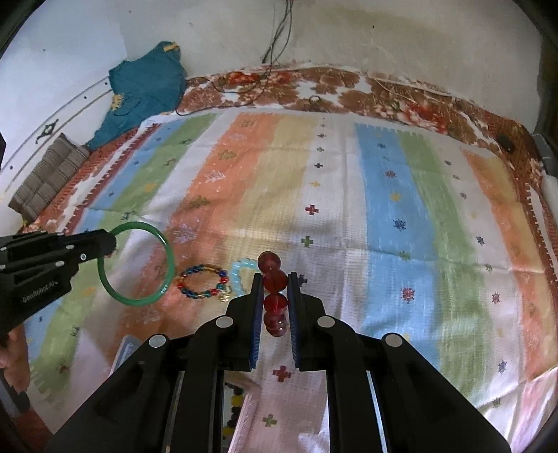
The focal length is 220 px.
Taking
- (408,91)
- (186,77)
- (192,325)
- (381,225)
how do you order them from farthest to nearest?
(186,77) > (408,91) > (381,225) > (192,325)

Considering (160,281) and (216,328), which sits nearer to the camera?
(216,328)

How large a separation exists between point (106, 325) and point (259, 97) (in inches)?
28.44

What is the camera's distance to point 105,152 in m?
0.558

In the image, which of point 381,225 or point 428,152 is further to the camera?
point 428,152

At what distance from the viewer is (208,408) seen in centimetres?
3.9

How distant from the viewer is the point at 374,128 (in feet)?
1.625

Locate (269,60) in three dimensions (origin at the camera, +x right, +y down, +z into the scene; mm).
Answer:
(-41, -684, 712)

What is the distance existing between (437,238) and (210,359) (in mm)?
358

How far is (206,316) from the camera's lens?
0.244m

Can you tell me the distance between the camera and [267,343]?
220mm

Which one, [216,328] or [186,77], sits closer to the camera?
[216,328]

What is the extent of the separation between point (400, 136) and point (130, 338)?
662mm

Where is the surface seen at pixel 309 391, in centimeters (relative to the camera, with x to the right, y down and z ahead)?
(3.2, 17.2, 17.8)

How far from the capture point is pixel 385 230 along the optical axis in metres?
0.299

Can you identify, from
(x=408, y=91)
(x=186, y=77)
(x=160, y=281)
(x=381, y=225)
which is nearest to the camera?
(x=160, y=281)

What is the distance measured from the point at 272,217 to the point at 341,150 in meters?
0.227

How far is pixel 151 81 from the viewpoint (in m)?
0.667

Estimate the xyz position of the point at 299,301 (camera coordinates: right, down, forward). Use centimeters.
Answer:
(0.9, 3.3, 9.2)

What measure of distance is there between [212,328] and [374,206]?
1.050 feet

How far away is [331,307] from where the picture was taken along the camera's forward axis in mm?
238

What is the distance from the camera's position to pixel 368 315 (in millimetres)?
228

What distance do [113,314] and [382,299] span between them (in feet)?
1.220
